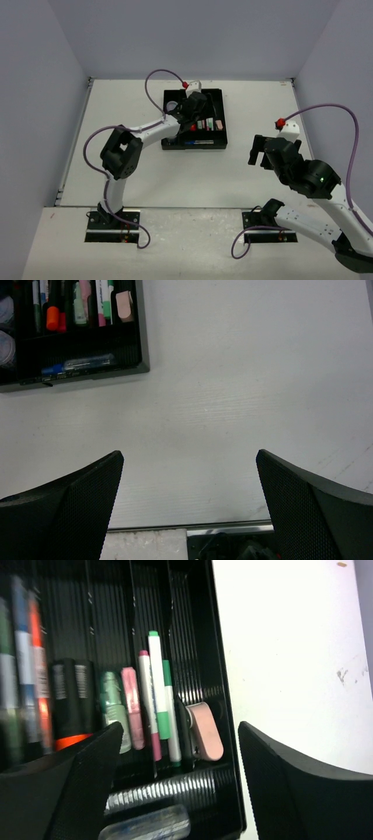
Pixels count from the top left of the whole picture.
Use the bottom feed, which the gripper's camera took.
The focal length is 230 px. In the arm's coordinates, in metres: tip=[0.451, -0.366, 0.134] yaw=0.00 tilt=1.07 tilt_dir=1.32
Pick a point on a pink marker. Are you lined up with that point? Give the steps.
Pink marker: pixel (132, 714)
Where the gripper would land if lowered straight down: (141, 739)
Gap right in the picture: about -0.012 m
Gap up in the picture: about 0.025 m
Picture right, in the arm's axes = (cos(yaw), sin(yaw)) = (cos(0.00), sin(0.00)) = (1.000, 0.000)
Picture up, in the arm's axes = (-sin(yaw), cos(yaw)) = (0.000, 1.000)
Move = gap right * picture right + gap up * picture up = -0.012 * (1.000, 0.000) + 0.025 * (0.000, 1.000) = (-0.012, 0.025) m
Target = tip + move = (0.451, -0.366) + (-0.012, 0.025) = (0.439, -0.341) m
Length of the move = sqrt((-0.012)^2 + 0.025^2) = 0.028 m
Lined up (within 0.02 m)? 0.028 >= 0.02, so no
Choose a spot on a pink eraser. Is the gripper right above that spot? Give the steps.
Pink eraser: pixel (207, 732)
Where the gripper would land if lowered straight down: (141, 739)
Gap right in the picture: about 0.067 m
Gap up in the picture: about 0.008 m
Picture right, in the arm's axes = (cos(yaw), sin(yaw)) = (cos(0.00), sin(0.00)) = (1.000, 0.000)
Picture up, in the arm's axes = (-sin(yaw), cos(yaw)) = (0.000, 1.000)
Move = gap right * picture right + gap up * picture up = 0.067 * (1.000, 0.000) + 0.008 * (0.000, 1.000) = (0.067, 0.008) m
Target = tip + move = (0.451, -0.366) + (0.067, 0.008) = (0.518, -0.358) m
Length of the move = sqrt(0.067^2 + 0.008^2) = 0.067 m
Lined up (within 0.02 m)? 0.067 >= 0.02, so no
